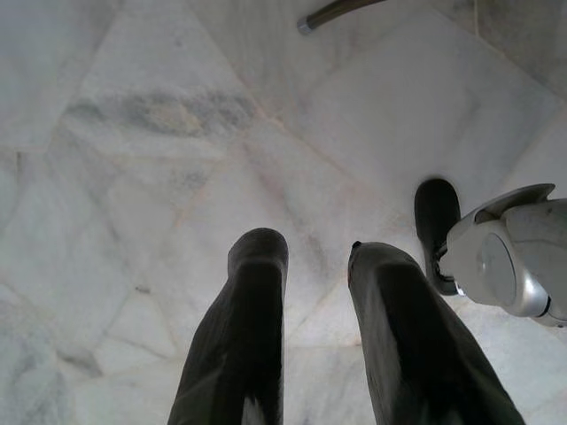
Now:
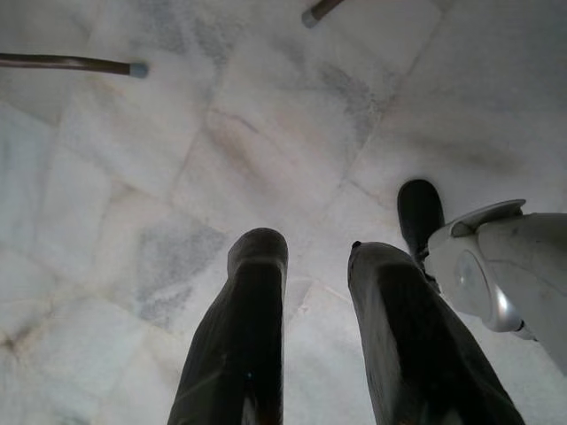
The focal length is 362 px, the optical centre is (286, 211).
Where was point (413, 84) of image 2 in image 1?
out of view
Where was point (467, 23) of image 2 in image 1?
out of view
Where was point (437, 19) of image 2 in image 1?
out of view
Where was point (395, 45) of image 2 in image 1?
out of view
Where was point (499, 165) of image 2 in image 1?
out of view
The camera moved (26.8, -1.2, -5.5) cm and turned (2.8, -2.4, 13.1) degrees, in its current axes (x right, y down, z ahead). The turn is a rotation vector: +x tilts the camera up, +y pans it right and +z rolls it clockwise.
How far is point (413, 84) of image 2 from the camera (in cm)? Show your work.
Match in image 1: out of view, so can't triangulate
Depth by eye ≈ 60.0 cm
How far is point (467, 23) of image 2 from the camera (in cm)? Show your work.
Match in image 1: out of view, so can't triangulate
Depth by eye ≈ 57.2 cm
